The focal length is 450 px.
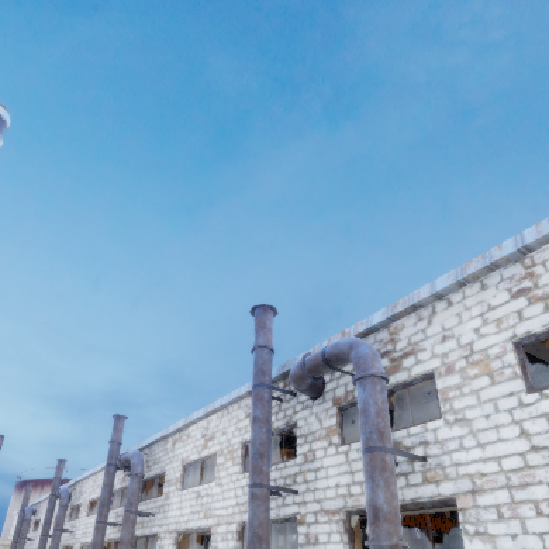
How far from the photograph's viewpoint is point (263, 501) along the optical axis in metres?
10.7

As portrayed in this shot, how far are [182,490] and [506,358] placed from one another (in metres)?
13.3

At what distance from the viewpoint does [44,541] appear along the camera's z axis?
27947mm

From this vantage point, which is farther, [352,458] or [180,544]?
[180,544]

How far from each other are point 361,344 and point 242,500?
22.6 ft

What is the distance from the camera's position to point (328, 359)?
10.6 m

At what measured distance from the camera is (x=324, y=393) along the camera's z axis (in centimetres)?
1205

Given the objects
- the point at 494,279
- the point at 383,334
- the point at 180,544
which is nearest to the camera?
the point at 494,279

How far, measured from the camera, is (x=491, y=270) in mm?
9514

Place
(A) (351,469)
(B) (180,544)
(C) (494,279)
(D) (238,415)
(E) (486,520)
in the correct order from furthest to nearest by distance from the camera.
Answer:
(B) (180,544) > (D) (238,415) > (A) (351,469) > (C) (494,279) > (E) (486,520)

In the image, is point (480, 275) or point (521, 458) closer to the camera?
point (521, 458)

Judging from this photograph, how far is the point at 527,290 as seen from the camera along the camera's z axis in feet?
28.9

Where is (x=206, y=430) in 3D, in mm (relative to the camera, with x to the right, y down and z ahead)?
(-2681, 6113, 16642)

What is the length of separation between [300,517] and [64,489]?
2398 centimetres

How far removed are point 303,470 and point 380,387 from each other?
12.9 ft

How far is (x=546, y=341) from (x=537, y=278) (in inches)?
129

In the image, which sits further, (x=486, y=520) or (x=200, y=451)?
(x=200, y=451)

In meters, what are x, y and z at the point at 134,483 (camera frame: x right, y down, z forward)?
(-6.05, 9.06, 17.77)

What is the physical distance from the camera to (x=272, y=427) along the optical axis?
1332cm

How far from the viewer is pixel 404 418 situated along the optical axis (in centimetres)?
1747

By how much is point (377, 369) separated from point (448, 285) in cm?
229

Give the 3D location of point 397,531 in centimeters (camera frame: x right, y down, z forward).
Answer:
(215, 454, 759)

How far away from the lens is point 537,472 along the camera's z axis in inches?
287
